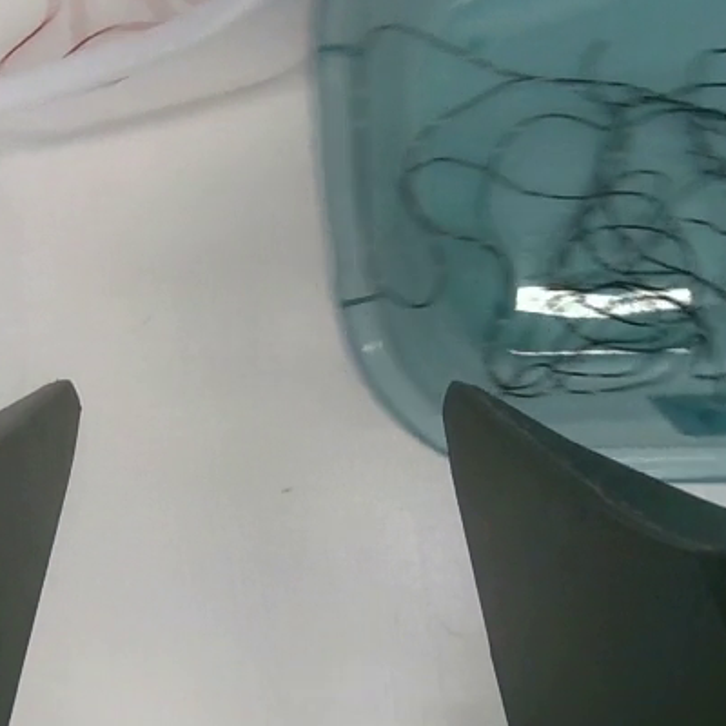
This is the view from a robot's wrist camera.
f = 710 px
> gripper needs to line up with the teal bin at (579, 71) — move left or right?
Right
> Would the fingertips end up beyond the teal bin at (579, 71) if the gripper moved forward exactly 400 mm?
Yep
